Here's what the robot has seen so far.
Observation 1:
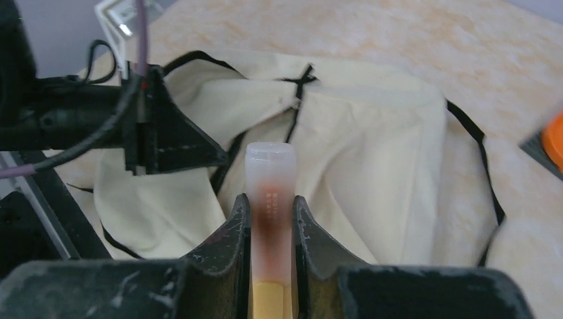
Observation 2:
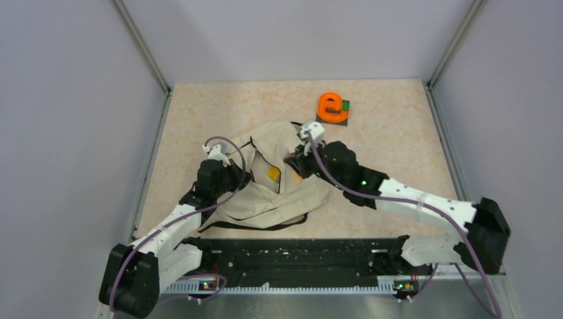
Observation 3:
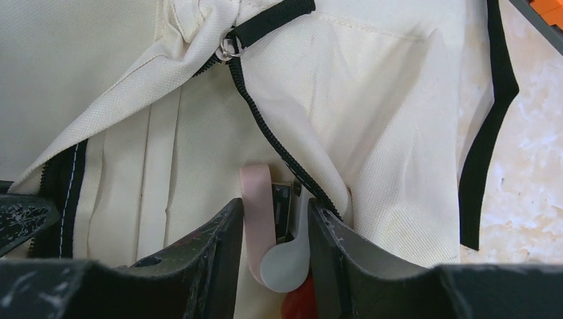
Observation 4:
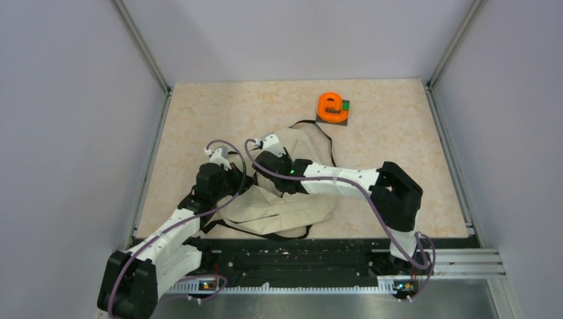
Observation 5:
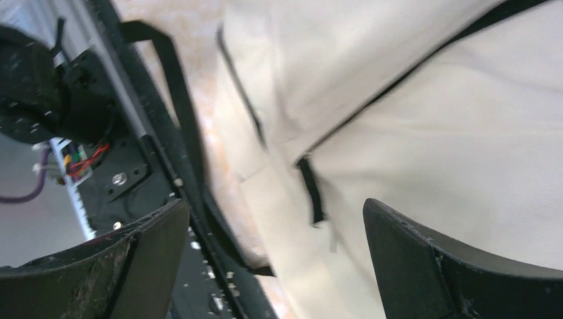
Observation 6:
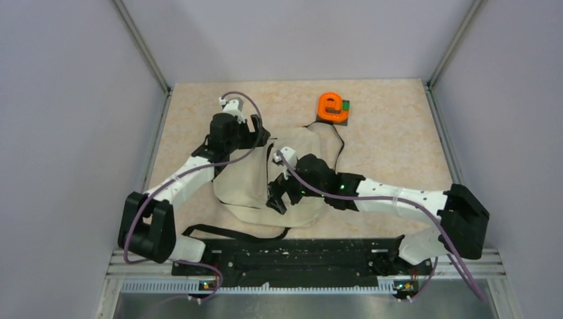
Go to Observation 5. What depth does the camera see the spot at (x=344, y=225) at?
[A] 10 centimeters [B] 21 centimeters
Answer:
[B] 21 centimeters
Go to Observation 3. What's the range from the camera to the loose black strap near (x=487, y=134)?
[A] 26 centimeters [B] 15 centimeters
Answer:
[A] 26 centimeters
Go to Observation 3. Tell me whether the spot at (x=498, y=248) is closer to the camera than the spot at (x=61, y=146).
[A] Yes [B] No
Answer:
[B] No
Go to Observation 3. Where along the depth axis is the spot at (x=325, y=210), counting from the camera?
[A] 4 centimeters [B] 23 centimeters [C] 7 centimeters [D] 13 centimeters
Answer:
[D] 13 centimeters
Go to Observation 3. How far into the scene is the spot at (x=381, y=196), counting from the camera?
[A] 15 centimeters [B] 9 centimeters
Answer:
[A] 15 centimeters
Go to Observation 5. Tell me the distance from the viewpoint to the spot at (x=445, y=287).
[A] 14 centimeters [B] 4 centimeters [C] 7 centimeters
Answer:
[C] 7 centimeters
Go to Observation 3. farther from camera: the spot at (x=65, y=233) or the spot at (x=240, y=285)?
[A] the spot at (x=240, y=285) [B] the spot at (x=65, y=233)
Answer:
[A] the spot at (x=240, y=285)
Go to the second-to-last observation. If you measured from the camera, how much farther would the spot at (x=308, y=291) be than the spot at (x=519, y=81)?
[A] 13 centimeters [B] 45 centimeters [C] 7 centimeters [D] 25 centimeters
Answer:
[C] 7 centimeters
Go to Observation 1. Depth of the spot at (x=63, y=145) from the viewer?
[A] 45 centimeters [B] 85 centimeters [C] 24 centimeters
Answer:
[C] 24 centimeters
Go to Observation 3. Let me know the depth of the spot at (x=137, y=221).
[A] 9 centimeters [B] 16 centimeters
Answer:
[B] 16 centimeters
